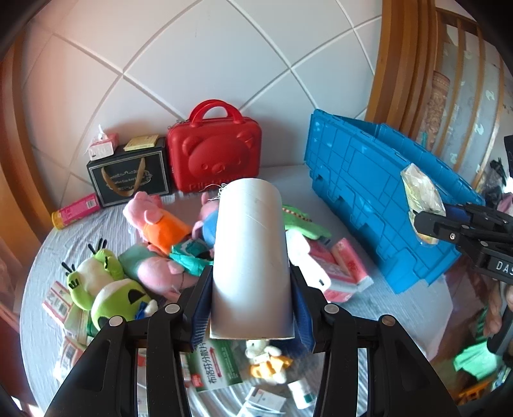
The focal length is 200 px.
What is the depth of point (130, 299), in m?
0.284
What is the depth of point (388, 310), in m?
0.381
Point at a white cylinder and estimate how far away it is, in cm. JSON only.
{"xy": [252, 297], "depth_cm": 8.6}
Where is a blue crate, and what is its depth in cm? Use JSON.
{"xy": [357, 161], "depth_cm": 43.7}
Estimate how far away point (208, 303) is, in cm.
9.4
